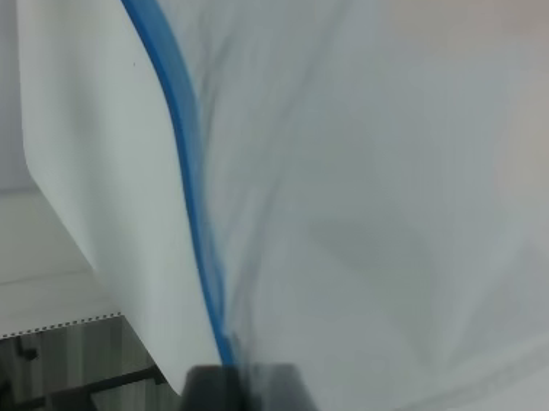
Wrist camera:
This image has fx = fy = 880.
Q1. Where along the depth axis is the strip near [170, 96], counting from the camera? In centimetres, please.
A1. 45.6 cm.

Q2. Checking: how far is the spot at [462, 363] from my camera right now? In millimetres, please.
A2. 286 mm.

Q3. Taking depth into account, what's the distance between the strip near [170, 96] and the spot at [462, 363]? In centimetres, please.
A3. 23.0 cm.

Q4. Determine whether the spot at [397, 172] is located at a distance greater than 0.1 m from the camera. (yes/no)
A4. Yes.

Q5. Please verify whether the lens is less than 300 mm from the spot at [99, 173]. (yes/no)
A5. No.

